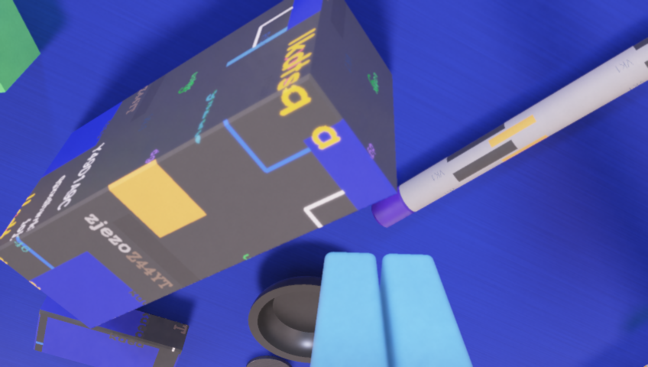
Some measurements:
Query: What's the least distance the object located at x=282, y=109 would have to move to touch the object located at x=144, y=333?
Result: 6.4cm
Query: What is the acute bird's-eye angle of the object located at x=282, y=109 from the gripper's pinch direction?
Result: 35°
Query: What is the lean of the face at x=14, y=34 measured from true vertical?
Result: 0°
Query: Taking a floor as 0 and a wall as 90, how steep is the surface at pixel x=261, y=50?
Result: 90°
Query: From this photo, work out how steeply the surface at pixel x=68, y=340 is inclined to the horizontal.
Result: 0°
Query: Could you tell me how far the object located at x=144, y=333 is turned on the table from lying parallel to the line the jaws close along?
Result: 20°
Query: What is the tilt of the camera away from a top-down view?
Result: 39°
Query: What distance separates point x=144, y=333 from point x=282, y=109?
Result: 17.2cm
